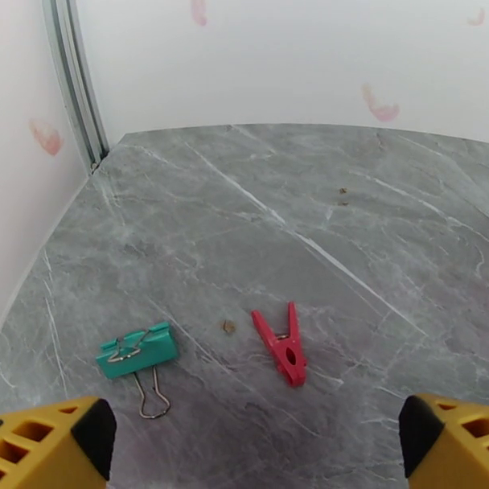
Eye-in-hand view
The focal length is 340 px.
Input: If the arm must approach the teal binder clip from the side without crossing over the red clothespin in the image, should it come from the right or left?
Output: left
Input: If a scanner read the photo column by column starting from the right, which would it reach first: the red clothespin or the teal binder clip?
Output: the red clothespin
